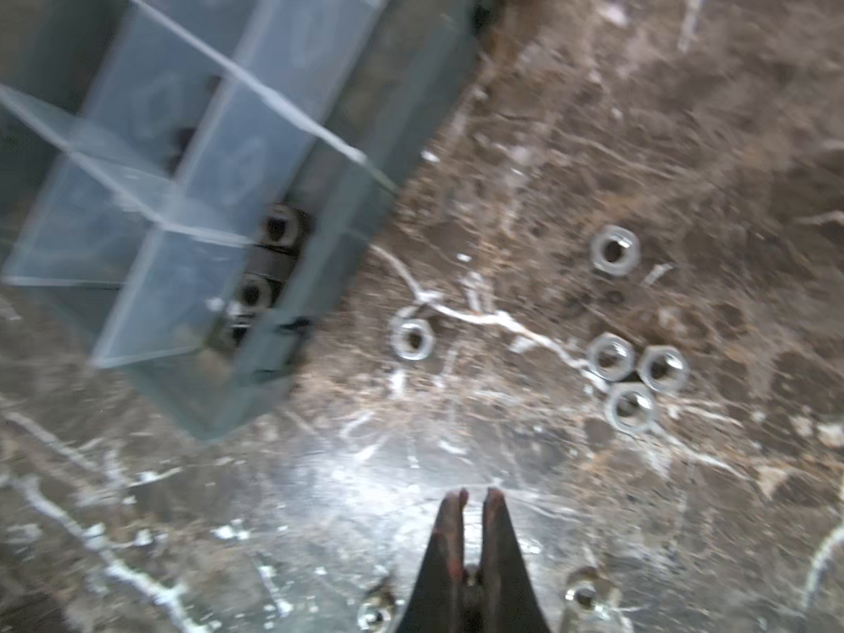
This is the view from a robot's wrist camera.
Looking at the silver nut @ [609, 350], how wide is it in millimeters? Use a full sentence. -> Edge to edge, the silver nut @ [609, 350] spans 24 millimetres.
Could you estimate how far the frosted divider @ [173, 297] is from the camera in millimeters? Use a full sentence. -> Measured from the camera, the frosted divider @ [173, 297] is 184 millimetres away.
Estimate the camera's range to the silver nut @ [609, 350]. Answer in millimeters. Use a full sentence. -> The silver nut @ [609, 350] sits 185 millimetres from the camera.
